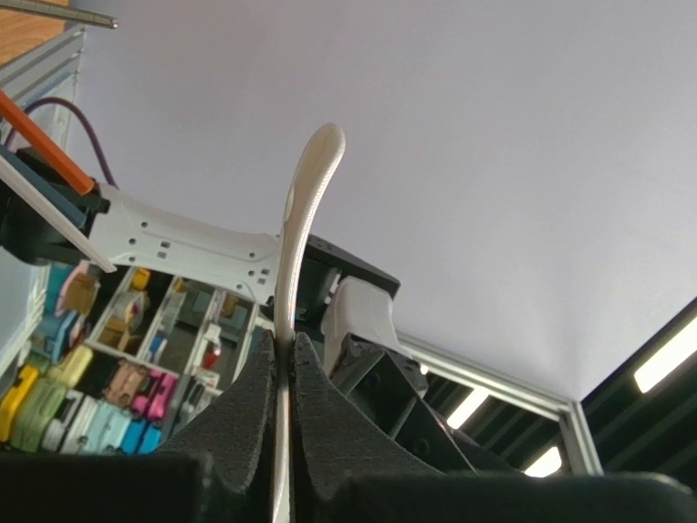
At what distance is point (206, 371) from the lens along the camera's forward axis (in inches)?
159.23

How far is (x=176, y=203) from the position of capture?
867 millimetres

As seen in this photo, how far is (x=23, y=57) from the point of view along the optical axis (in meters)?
0.586

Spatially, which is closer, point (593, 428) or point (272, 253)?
point (272, 253)

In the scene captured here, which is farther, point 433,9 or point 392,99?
point 392,99

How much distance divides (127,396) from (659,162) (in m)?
3.742

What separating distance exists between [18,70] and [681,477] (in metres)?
2.350

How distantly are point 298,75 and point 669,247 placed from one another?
0.555 metres

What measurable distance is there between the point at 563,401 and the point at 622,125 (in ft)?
1.611

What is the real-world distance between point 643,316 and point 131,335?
12.377 feet

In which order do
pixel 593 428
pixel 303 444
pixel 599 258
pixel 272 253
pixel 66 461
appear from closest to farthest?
pixel 66 461 → pixel 303 444 → pixel 272 253 → pixel 599 258 → pixel 593 428

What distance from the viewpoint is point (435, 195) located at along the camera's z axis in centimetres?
83.2

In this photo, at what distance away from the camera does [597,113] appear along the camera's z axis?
75.0 cm

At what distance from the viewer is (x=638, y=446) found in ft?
7.660

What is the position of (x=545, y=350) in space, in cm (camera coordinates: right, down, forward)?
(31.0, 14.2, 98.2)

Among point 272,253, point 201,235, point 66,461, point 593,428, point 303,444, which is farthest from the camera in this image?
point 593,428

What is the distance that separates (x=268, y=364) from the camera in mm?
112

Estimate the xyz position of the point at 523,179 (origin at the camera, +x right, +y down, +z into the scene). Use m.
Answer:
(0.227, -0.108, 0.809)

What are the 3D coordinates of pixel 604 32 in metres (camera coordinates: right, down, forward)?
(0.284, -0.257, 0.694)

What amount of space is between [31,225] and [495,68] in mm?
545

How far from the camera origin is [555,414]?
1031 millimetres

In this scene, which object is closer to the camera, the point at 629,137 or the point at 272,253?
the point at 272,253

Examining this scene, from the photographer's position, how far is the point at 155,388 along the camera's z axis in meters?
3.914
